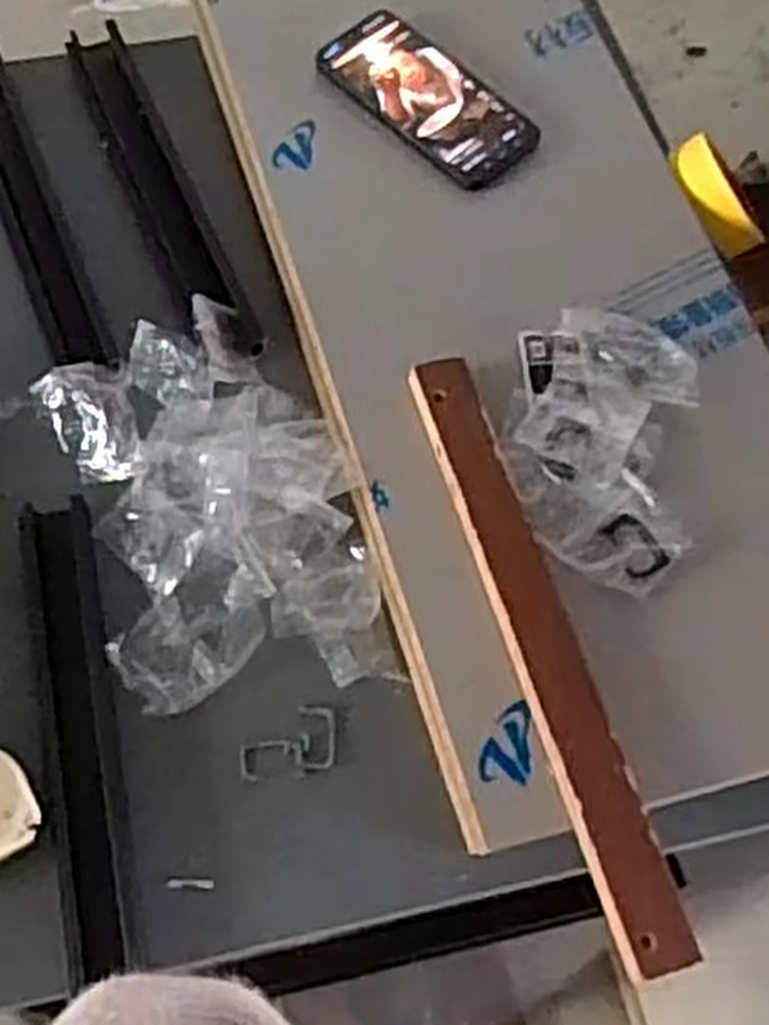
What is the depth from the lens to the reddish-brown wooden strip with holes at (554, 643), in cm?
62.1
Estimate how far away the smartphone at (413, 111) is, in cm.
79.4
